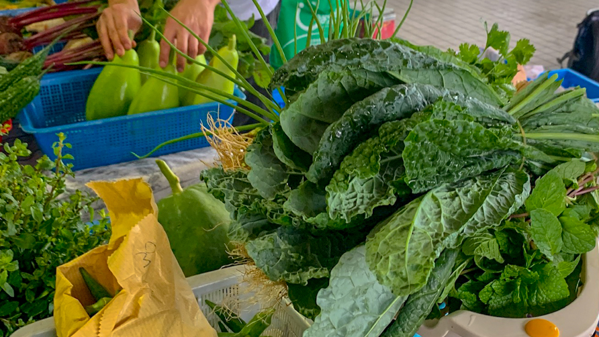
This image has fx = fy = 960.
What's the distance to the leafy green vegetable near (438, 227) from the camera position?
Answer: 84.4 cm
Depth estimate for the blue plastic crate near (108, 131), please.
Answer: 186.1 cm
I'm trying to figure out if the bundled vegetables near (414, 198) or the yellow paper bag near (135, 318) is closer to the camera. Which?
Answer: the bundled vegetables
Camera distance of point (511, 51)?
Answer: 110.1 cm
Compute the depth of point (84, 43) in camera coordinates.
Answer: 201.8 cm
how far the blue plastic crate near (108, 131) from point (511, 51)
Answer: 101.1 cm
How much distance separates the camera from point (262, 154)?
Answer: 92.7 cm
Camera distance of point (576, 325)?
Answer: 91.4 cm
